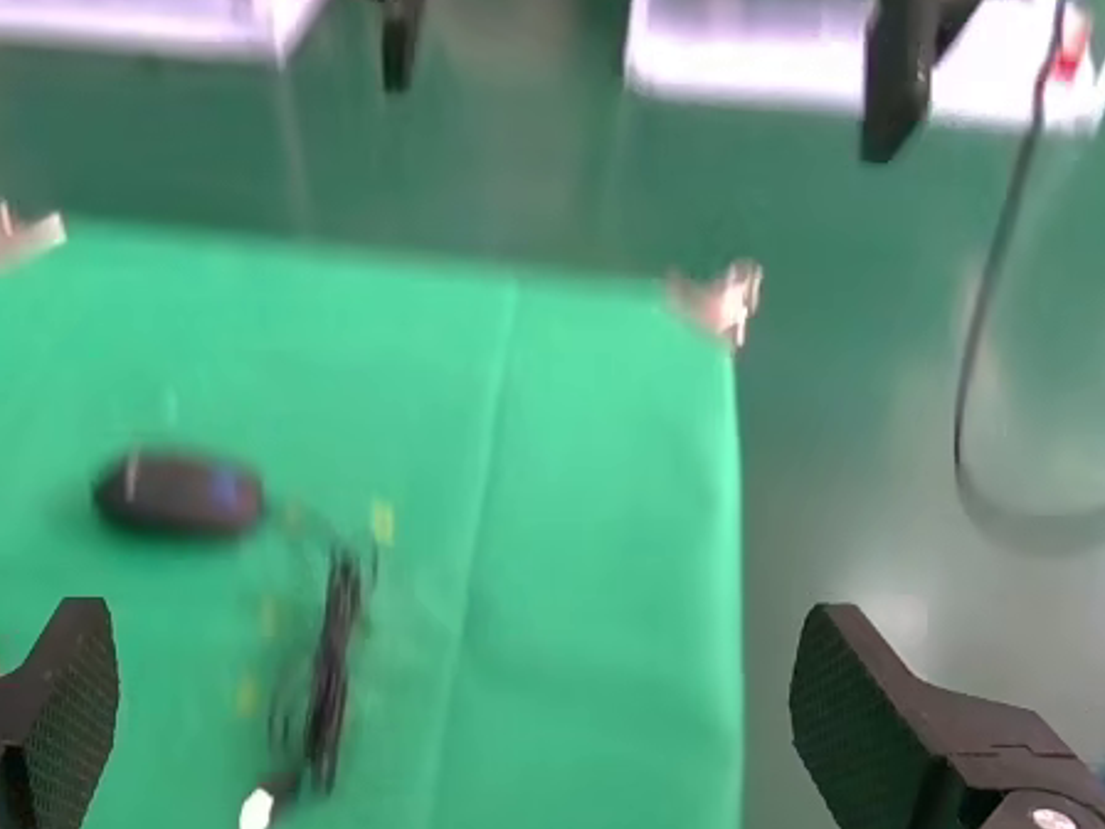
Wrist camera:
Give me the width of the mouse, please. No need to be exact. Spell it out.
Five centimetres.
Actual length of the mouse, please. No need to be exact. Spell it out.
Ten centimetres.
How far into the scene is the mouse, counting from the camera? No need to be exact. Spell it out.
Sixty-five centimetres.
